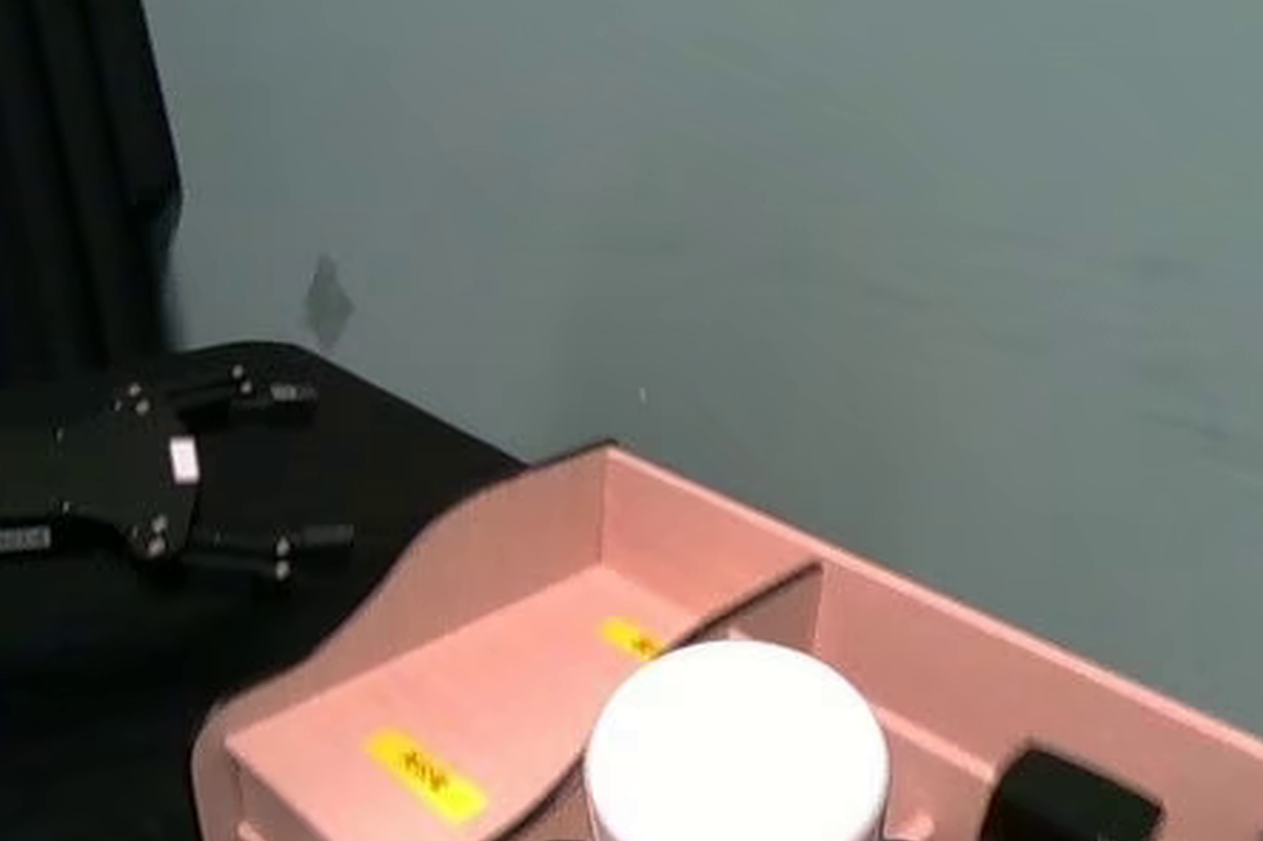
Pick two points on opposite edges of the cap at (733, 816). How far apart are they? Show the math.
Real span ≈ 3.1 cm
Edge pixels: (591, 816), (882, 816)
Apparent span = 882 − 591 = 291 px
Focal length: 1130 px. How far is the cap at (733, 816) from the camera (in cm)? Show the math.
Distance from the camera = focal length × real span ÷ apparent span = 1130 × 3.1 ÷ 291 = 12.0 cm
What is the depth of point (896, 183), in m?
0.509
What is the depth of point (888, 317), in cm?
53.4
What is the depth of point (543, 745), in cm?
36.8
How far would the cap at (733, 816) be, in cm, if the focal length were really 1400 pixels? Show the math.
Distance from the camera = focal length × real span ÷ apparent span = 1400 × 3.1 ÷ 291 = 14.9 cm
